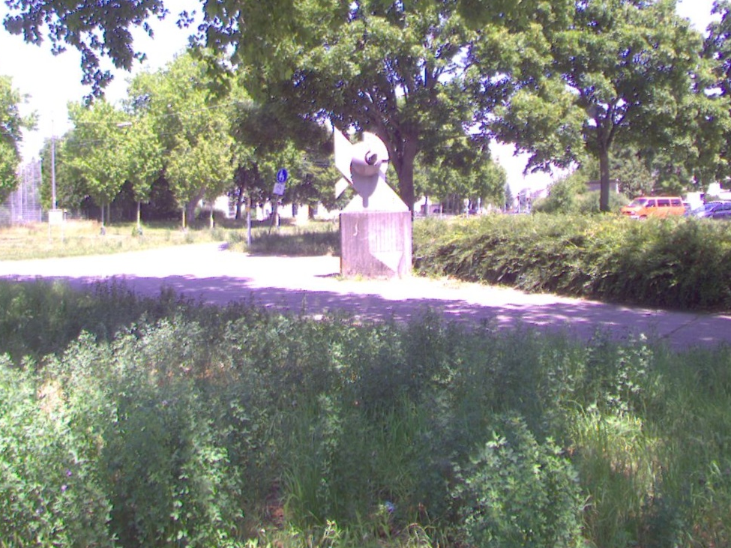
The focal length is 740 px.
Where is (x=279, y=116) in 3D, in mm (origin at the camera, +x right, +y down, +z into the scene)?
(-2778, -4846, 23112)

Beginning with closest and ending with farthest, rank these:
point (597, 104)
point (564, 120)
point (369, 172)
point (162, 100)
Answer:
point (369, 172) → point (564, 120) → point (597, 104) → point (162, 100)

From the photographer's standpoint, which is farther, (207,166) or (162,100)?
(162,100)

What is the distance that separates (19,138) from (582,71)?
42036 millimetres

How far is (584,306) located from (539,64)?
1268cm

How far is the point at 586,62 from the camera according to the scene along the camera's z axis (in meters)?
26.5

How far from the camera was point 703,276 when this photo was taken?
415 inches

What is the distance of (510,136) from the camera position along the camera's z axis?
23510mm

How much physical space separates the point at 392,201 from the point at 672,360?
10.0 meters

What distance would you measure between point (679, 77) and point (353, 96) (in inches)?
509

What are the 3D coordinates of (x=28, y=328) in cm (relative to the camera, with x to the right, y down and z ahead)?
(-389, 61, 832)

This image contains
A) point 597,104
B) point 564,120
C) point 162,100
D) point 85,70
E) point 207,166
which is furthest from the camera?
point 162,100

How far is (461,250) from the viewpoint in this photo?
15354mm

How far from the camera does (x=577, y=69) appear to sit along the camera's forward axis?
96.9 feet

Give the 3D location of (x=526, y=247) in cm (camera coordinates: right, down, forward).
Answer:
(293, -48, 1374)

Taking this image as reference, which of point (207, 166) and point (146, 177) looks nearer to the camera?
point (146, 177)

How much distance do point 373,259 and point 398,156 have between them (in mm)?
11808

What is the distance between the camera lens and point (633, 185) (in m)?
56.2

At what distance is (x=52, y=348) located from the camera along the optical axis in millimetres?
6853

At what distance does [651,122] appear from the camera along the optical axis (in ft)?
87.1

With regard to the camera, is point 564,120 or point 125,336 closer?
point 125,336

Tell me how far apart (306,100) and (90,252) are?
33.4 ft

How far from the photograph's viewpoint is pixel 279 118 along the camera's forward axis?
75.8 feet
